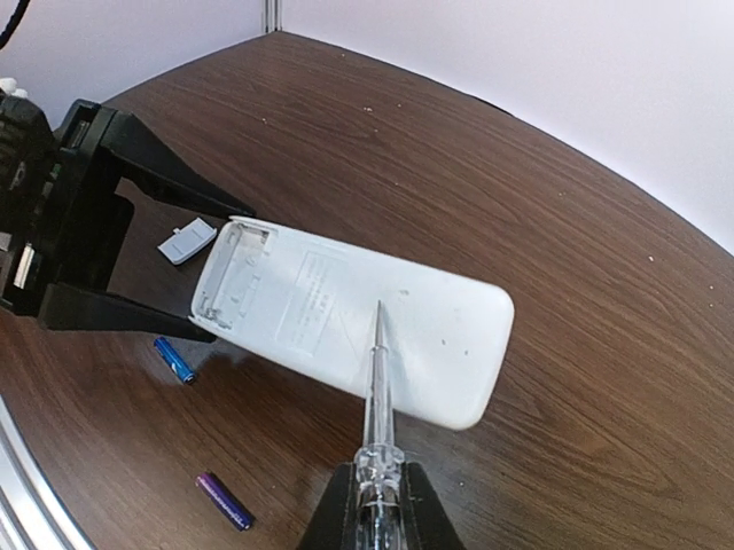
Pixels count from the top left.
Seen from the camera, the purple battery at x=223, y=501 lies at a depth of 19.4 centimetres.
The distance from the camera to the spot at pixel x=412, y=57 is 61.4 centimetres.
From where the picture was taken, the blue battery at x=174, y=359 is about 24.8 centimetres away.
